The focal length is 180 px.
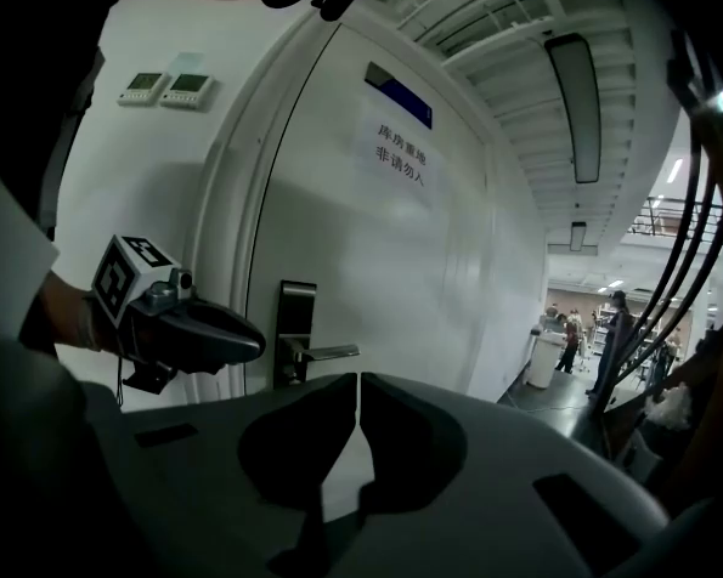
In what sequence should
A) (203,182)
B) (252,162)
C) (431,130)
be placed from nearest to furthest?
(203,182), (252,162), (431,130)

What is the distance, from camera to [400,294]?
1.641 ft

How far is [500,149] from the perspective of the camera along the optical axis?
90.9 centimetres

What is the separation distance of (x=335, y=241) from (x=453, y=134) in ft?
2.38

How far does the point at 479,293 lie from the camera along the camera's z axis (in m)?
0.78

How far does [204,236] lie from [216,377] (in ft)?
0.82

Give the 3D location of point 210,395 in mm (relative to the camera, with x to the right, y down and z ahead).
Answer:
(-285, 202, 262)

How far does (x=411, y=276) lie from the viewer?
20.24 inches

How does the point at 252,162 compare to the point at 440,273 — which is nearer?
the point at 252,162

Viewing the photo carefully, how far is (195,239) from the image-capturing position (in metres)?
0.22

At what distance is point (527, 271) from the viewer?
1437 millimetres

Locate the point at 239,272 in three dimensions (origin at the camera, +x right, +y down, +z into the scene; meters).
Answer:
(-0.213, -0.029, 0.289)

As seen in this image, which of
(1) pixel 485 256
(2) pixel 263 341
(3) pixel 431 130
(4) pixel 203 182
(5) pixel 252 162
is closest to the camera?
(2) pixel 263 341

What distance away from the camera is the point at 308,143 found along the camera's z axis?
1.046 feet

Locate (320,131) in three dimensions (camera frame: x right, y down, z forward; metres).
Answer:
(-0.092, -0.346, 0.326)

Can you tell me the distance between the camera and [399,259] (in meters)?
0.48

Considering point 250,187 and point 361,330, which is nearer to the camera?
point 250,187

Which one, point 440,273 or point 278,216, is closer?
point 278,216

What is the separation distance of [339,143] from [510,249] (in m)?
1.26

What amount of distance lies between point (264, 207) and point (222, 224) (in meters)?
0.08

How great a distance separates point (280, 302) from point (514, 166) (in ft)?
6.44

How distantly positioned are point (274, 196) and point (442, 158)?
600 millimetres

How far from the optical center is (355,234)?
0.41 m
